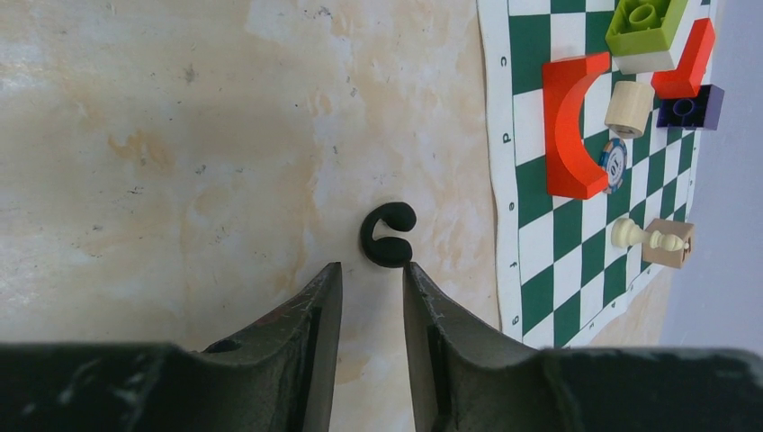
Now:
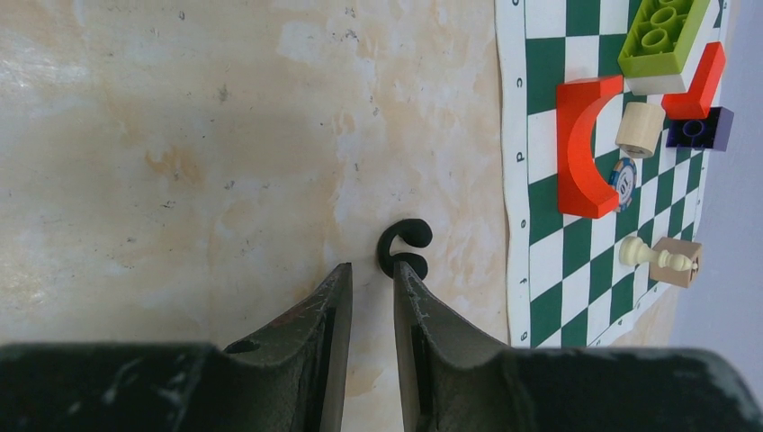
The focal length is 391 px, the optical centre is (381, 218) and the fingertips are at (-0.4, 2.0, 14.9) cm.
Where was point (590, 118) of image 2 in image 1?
[578, 97]
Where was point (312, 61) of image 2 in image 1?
[284, 40]
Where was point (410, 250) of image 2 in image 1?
[394, 234]
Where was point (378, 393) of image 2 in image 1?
[366, 381]
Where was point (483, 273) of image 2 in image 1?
[472, 257]
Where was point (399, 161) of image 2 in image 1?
[379, 143]
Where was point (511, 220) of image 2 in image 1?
[499, 203]
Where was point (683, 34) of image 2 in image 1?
[670, 9]
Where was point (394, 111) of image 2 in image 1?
[373, 91]
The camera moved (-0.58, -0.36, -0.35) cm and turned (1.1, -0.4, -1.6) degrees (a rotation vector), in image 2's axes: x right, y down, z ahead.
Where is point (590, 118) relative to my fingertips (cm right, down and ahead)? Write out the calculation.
Same point in image 1: (578, 97)
Lens distortion: small
Without the rotation = (578, 97) rotated by (-1.1, 0.4, 1.6) degrees = (584, 110)
Shift in y = 110 − 118 = -8 px, too small to triangulate
Depth ≈ 21.6 cm
Right of the camera ≈ 11.7 cm
Down from the camera ≈ -5.6 cm
From the fingertips = (right, down, depth) − fingertips = (11.7, -5.6, 21.6) − (-0.4, 2.0, 14.9) = (12.1, -7.6, 6.7) cm
Between the fingers? no
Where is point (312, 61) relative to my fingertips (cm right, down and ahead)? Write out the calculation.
Same point in image 1: (284, 40)
Lens distortion: small
Without the rotation = (284, 40) rotated by (-1.1, 0.4, 1.6) degrees = (293, 47)
Shift in x = 293 − 312 = -19 px
Pixels from centre = 293 − 381 = -88 px
Depth = (focal length × move right − pixels from centre × move ahead) / shift = (391 × (-0.58) − (-88) × (-0.35)) / (-19) = (-226.78 − 30.8) / (-19) = -257.58 / (-19) = 13.6 cm
Right of the camera = (x − centre x) × depth / focal length = (312 − 381) × 13.6 / 391 = -2.4 cm
Down from the camera = (y − centre y) × depth / focal length = (61 − 218) × 13.6 / 391 = -5.5 cm
From the fingertips = (right, down, depth) − fingertips = (-2.4, -5.5, 13.6) − (-0.4, 2.0, 14.9) = (-2.0, -7.5, -1.3) cm
Between the fingers? no
